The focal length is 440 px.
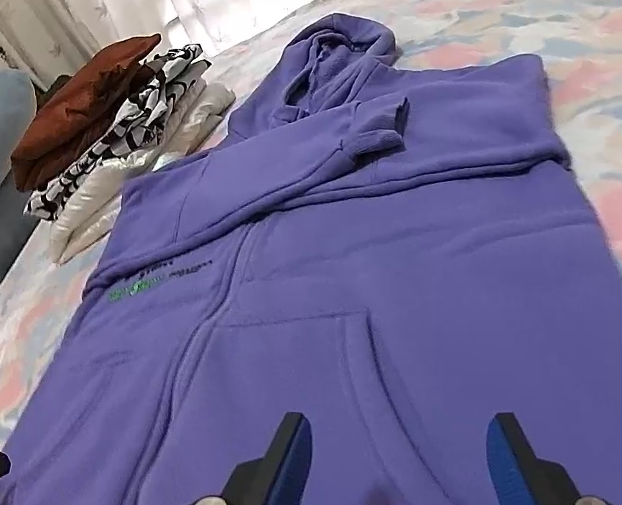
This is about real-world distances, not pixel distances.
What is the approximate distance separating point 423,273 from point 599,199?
0.126 m

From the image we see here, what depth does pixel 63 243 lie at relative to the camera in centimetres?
66.4

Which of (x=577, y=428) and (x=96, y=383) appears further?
(x=96, y=383)

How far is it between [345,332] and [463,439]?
95 mm

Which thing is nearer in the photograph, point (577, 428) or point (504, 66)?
point (577, 428)

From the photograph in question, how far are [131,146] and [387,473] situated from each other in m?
0.567

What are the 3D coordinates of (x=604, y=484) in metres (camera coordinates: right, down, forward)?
(0.095, 0.076, 0.106)

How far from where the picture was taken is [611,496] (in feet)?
0.332

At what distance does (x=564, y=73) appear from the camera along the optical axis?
0.364 meters

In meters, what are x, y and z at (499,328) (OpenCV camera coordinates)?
(0.085, 0.034, 0.185)

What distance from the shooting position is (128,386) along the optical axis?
0.289 m

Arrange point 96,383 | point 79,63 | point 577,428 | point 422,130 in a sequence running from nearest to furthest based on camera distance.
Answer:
point 577,428 < point 96,383 < point 422,130 < point 79,63

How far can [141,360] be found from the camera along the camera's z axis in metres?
0.308

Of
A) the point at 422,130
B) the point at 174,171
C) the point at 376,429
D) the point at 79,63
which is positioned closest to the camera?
the point at 376,429

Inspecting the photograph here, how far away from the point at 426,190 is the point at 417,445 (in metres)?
0.196

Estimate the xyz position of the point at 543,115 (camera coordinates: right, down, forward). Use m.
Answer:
(0.170, -0.111, 0.291)

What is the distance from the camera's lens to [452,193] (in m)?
0.287

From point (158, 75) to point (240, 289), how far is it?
448 millimetres

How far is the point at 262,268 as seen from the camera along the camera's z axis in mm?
326

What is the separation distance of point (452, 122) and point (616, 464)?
30.7cm

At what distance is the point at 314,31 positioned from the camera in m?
0.657

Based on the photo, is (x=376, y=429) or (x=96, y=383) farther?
(x=96, y=383)

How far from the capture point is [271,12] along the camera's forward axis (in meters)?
1.383
